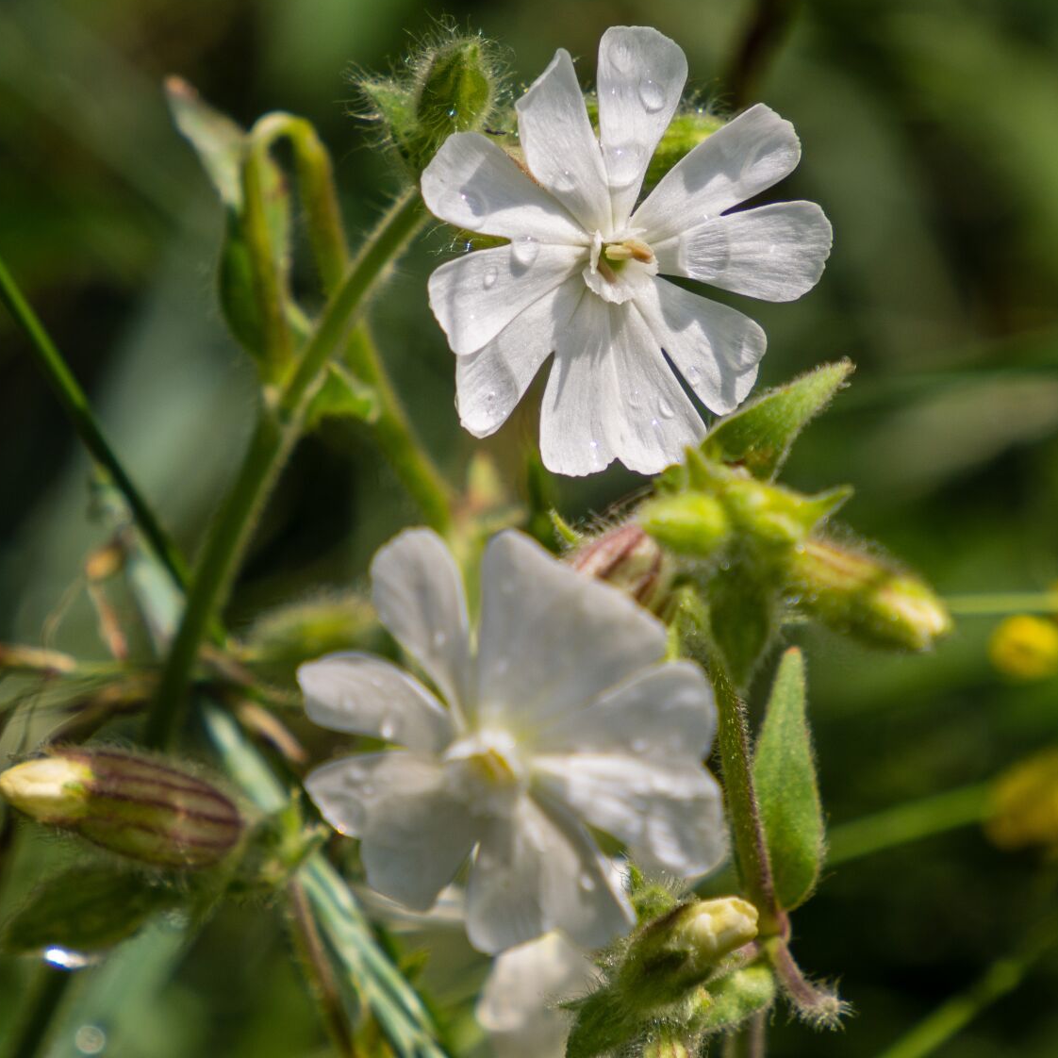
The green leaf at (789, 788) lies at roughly 14 cm from the camera.
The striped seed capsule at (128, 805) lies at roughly 15 cm from the camera.
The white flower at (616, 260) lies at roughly 15 cm from the camera.
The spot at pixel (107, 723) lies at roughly 16 cm from the camera.
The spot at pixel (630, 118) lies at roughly 14 cm from the camera.
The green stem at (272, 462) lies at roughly 15 cm from the camera.
